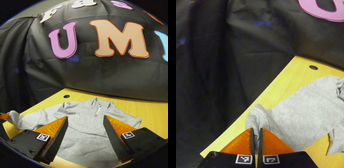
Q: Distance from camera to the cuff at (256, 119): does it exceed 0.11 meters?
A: yes
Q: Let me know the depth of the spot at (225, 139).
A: 0.185 meters
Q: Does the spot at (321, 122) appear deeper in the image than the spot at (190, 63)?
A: no
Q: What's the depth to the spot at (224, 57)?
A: 0.534 meters
